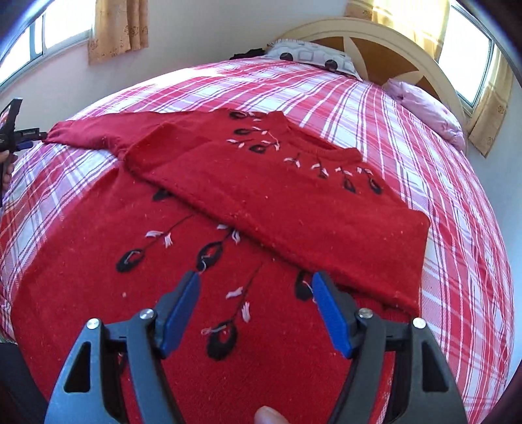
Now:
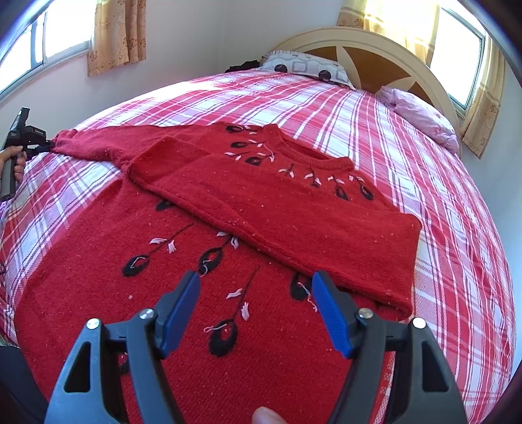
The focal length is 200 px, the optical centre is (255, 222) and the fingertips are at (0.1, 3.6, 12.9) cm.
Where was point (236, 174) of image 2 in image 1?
[239, 163]
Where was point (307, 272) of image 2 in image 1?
[313, 270]
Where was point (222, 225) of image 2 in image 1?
[223, 217]
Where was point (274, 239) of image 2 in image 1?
[279, 234]
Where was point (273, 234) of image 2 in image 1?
[278, 229]
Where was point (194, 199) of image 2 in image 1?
[194, 189]
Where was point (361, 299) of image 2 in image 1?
[368, 301]
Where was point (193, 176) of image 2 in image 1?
[193, 165]
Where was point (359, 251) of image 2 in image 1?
[367, 249]
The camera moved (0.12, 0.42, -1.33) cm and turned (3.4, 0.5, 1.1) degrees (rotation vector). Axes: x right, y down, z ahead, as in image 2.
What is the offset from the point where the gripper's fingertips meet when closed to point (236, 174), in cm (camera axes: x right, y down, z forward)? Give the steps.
Match in image 1: (239, 163)
Lens distortion: small
Without the rotation = (239, 163) rotated by (-3.4, -0.5, -1.1) degrees = (237, 176)
Shift in y = 176 − 174 = 2 px, too small to triangulate
Estimated depth ≈ 23.5 cm
Right of the camera ≈ -2.2 cm
Down from the camera ≈ -5.8 cm
From the fingertips = (right, down, depth) − fingertips = (-2.2, -5.8, 23.5) − (0.1, 3.6, 12.9) = (-2.3, -9.4, 10.6) cm
Would closing now pinch that exact spot? no
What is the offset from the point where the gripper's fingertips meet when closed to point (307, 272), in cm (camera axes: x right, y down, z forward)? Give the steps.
Match in image 1: (313, 270)
Lens distortion: small
Without the rotation = (313, 270) rotated by (-3.4, -0.5, -1.1) degrees = (313, 281)
Shift in y = 281 − 272 = 9 px, too small to triangulate
Estimated depth ≈ 16.5 cm
Right of the camera ≈ 4.5 cm
Down from the camera ≈ 4.3 cm
From the fingertips = (right, down, depth) − fingertips = (4.5, 4.3, 16.5) − (0.1, 3.6, 12.9) = (4.4, 0.7, 3.6) cm
Would closing now pinch that exact spot? no
